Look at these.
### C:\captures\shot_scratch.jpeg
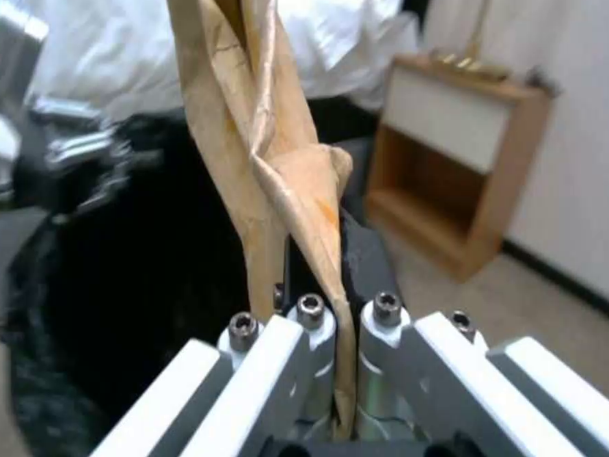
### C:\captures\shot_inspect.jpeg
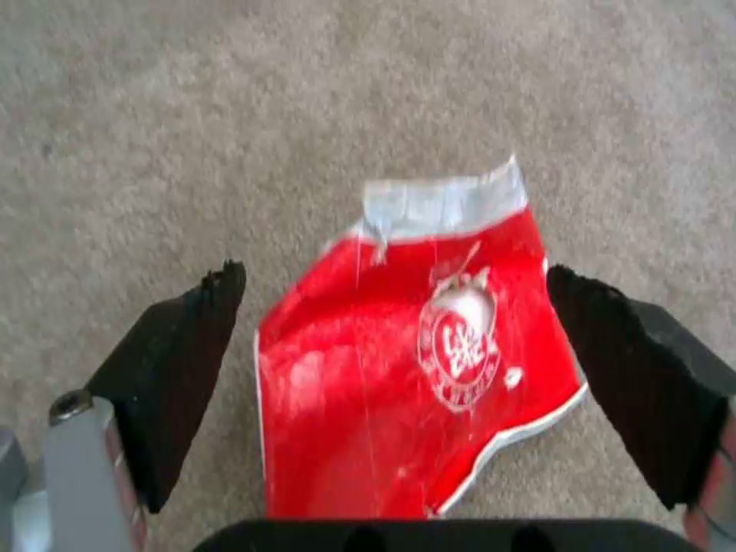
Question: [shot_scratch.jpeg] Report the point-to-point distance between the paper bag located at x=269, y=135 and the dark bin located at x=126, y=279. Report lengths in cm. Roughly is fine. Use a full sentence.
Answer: The direct distance between the paper bag located at x=269, y=135 and the dark bin located at x=126, y=279 works out to 23 cm.

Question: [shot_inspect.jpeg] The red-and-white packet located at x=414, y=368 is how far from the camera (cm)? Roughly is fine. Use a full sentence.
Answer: The depth of the red-and-white packet located at x=414, y=368 is 14 cm.

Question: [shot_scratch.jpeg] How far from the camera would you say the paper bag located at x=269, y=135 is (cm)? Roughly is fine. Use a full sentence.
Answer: From the lens, the paper bag located at x=269, y=135 is about 13 cm away.

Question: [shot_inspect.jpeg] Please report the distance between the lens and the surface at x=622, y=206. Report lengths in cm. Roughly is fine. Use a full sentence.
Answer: The z-distance from the camera to the surface at x=622, y=206 is 27 cm.

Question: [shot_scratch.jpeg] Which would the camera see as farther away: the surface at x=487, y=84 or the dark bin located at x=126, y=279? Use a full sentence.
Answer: Of the surface at x=487, y=84 and the dark bin located at x=126, y=279, the one sitting further away is the surface at x=487, y=84.

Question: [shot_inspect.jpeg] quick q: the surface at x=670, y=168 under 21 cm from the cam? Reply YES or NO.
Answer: NO.

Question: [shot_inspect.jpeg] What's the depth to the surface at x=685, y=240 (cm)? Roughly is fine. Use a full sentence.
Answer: In camera coordinates, the surface at x=685, y=240 has a depth of 28 cm.

